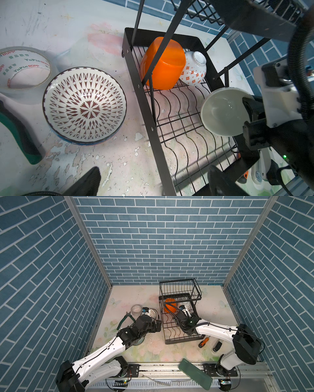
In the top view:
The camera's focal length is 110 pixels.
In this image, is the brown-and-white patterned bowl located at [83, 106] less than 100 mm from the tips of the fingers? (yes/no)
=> No
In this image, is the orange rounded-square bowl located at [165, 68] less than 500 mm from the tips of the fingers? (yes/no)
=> Yes
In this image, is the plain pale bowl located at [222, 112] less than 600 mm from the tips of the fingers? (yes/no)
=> Yes
